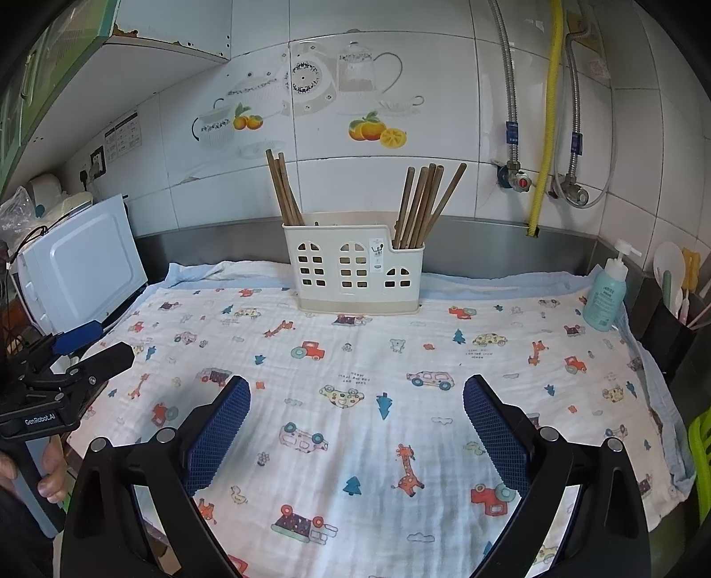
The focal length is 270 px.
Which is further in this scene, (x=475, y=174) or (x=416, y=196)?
(x=475, y=174)

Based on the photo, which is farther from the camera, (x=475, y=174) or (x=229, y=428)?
(x=475, y=174)

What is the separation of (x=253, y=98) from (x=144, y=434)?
0.568 metres

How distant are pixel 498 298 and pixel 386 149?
1.073 feet

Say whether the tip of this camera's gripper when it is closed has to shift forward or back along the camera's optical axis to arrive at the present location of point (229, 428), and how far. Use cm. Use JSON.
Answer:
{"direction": "back", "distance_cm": 4.3}

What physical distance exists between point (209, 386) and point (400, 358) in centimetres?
24.9

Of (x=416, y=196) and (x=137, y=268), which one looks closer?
(x=416, y=196)

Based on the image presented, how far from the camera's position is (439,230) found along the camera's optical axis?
1.527 ft

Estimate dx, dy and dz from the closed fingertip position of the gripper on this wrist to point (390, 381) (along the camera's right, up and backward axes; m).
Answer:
(0.040, -0.055, -0.177)

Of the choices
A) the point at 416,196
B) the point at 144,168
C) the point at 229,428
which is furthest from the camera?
the point at 144,168

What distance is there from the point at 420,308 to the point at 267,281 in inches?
11.53

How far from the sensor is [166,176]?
0.478 m

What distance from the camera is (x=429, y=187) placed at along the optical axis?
0.873ft

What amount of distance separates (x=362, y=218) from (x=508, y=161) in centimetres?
28.3

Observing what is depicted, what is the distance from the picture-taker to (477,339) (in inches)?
14.02

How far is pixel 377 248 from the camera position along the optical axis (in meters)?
0.357

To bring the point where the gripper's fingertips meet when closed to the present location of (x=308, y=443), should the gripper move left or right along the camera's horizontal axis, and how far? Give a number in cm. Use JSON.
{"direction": "left", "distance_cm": 4.7}

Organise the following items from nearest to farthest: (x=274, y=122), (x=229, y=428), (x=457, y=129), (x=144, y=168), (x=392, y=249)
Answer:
(x=229, y=428) → (x=392, y=249) → (x=457, y=129) → (x=274, y=122) → (x=144, y=168)

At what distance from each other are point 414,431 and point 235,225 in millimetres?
494

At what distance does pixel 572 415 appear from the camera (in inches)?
8.81

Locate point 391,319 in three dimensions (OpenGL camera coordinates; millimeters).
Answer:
(54, -26, -405)

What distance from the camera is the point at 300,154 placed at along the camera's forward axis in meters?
0.443

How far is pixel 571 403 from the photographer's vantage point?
0.239 m

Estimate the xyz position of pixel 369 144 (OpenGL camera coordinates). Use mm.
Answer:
(26, 275, -421)

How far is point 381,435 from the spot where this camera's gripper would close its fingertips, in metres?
0.155

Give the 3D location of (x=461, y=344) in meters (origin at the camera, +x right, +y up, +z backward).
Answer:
(0.144, -0.057, -0.350)

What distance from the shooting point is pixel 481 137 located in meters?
0.380
